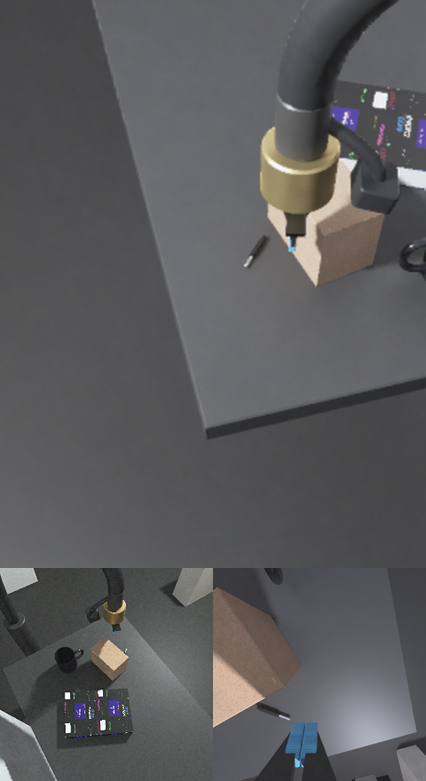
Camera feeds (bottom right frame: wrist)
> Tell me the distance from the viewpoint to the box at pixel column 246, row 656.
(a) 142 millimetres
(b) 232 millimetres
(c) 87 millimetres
(c)
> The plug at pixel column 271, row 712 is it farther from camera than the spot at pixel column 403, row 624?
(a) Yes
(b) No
(b)
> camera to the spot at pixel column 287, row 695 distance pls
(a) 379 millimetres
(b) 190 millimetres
(b)
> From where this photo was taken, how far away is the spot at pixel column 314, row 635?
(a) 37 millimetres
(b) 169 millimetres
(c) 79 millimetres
(b)
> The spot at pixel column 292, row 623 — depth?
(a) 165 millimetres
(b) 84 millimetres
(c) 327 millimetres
(a)
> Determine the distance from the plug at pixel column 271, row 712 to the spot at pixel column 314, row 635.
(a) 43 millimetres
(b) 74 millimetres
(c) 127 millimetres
(c)
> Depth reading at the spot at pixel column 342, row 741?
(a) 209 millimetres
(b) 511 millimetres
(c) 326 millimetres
(a)
